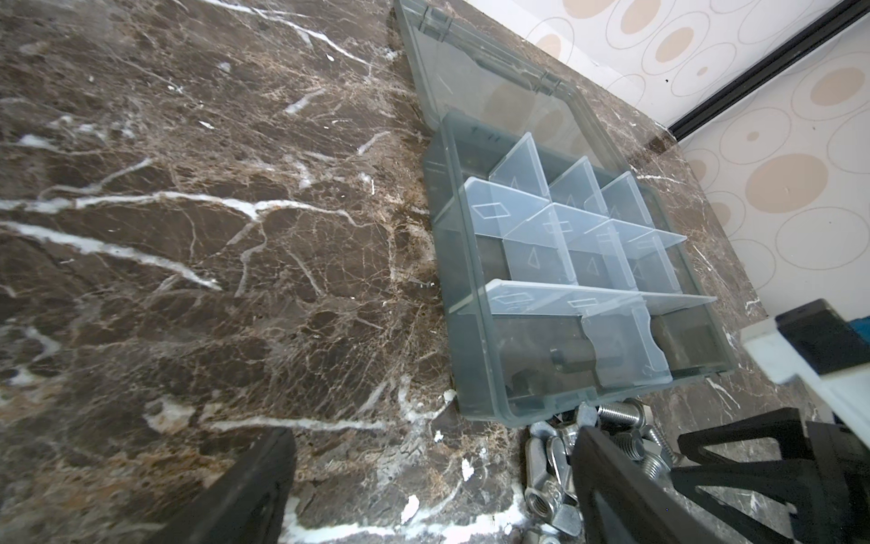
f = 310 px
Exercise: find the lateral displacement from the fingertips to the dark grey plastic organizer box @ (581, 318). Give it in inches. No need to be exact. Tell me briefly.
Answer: For the dark grey plastic organizer box: 5 inches right.
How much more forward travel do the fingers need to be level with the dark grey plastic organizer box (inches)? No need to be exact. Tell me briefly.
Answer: Looks like 7 inches.
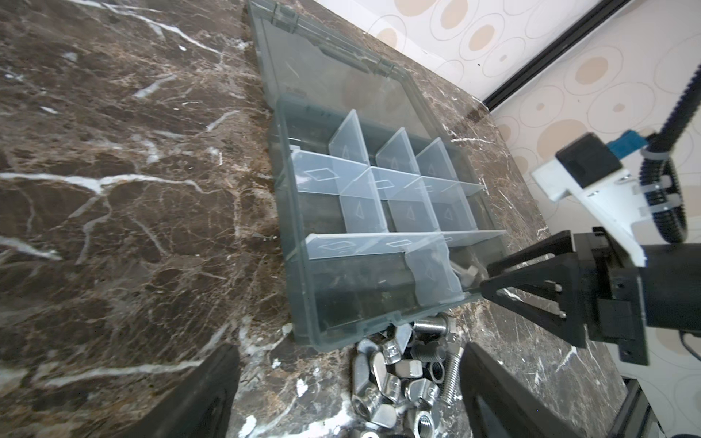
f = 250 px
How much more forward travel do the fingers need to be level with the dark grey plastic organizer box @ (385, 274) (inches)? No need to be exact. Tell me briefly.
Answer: Looks like 6 inches.
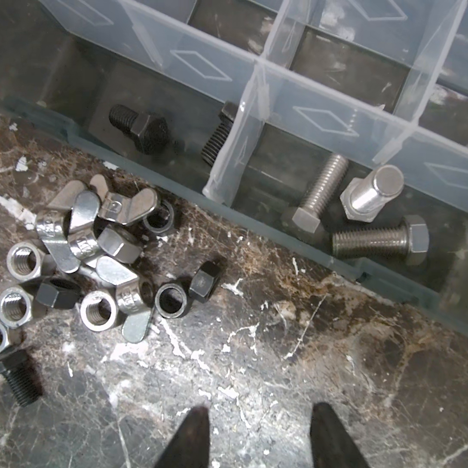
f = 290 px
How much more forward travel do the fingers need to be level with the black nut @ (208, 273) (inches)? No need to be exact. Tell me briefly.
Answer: Looks like 3 inches.
